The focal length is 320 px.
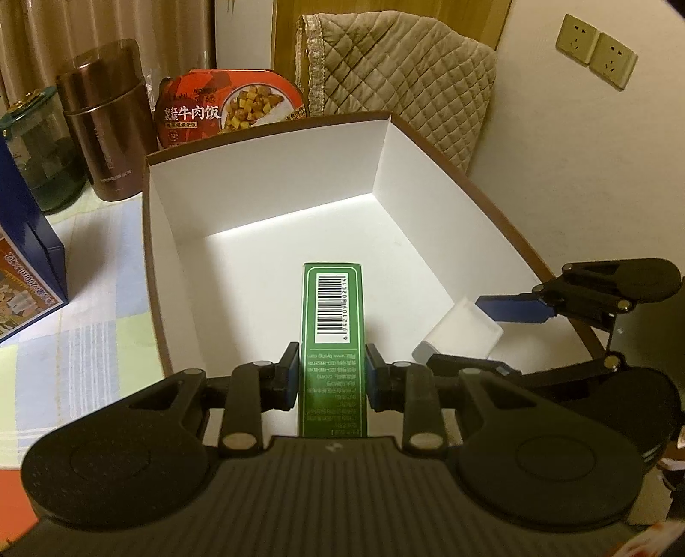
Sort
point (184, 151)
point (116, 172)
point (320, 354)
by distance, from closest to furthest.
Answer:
point (320, 354), point (184, 151), point (116, 172)

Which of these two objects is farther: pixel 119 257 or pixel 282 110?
pixel 282 110

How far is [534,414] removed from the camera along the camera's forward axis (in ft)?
0.201

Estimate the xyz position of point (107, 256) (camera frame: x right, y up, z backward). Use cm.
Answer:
(-25.5, 1.8, -29.4)

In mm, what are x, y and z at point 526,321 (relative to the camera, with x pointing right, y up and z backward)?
(121, -31, -172)

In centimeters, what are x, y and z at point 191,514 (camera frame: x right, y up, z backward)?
(-2.4, -4.0, -3.8)

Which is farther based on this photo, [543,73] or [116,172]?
[543,73]

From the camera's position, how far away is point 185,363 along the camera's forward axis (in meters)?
0.167

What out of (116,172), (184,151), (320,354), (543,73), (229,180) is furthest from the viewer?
(543,73)

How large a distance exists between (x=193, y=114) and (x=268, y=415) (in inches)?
14.04

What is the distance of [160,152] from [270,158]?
0.334 ft

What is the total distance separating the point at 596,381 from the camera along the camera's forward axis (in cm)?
9.4

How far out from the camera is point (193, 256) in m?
0.303

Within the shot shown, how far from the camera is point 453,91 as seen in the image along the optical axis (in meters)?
0.508

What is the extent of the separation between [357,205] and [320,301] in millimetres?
250

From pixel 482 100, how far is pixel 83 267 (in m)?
0.735

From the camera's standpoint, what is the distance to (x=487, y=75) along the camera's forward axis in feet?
1.639

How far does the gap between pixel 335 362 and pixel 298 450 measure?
0.074 metres

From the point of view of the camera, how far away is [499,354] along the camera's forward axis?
258mm

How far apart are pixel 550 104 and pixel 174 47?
1.262m

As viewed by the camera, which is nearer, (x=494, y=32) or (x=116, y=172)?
(x=116, y=172)

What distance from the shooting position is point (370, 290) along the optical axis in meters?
0.308

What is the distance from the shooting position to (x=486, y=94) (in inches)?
20.98
